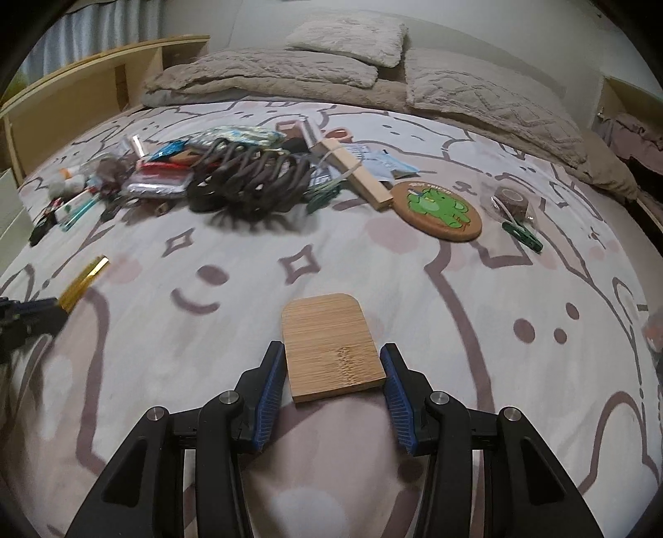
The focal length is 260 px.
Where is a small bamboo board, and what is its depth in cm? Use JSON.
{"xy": [331, 345], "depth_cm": 11.3}
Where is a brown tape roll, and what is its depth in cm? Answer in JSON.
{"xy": [514, 201], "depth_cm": 23.0}
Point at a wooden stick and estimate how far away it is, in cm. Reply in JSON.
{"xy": [356, 174], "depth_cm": 21.9}
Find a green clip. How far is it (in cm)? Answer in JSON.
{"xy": [522, 236], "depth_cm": 21.1}
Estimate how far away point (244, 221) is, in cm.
19.0
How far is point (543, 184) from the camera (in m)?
0.357
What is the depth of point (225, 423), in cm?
6.3
